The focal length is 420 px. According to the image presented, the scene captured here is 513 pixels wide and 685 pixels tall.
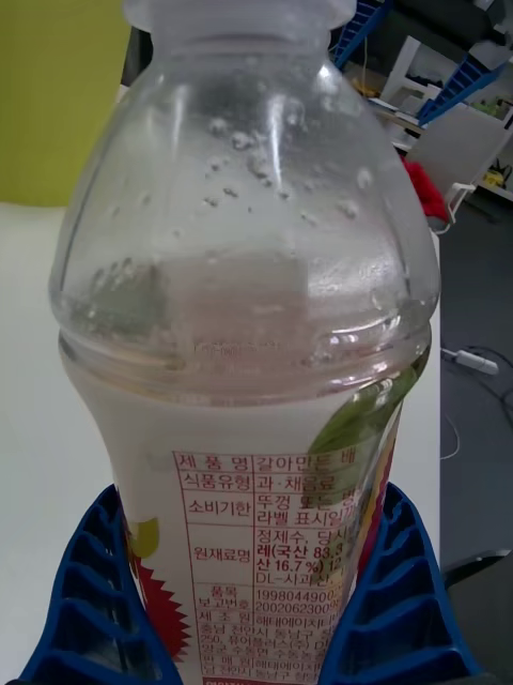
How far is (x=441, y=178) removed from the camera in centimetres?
238.3

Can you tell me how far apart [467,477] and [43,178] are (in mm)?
1626

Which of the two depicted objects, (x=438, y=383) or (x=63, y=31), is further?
(x=438, y=383)

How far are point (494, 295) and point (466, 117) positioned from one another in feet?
3.632

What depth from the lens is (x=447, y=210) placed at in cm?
229.7

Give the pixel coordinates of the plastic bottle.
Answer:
[246, 321]

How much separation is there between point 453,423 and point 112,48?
175.7 cm

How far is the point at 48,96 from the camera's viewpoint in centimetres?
35.9

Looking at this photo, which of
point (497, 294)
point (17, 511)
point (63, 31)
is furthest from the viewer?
point (497, 294)

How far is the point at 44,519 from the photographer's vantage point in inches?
8.40

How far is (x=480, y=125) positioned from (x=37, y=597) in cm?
273.8

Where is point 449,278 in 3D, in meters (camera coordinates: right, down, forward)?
(1.285, -0.435, 2.764)

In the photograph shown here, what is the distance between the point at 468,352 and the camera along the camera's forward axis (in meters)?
2.138

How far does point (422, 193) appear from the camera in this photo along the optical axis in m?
2.378

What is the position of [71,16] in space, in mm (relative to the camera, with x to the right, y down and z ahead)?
(-144, -257, 327)

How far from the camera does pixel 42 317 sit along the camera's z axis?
1.036 feet

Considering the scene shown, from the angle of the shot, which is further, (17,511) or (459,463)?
(459,463)

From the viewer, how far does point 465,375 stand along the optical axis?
6.590ft
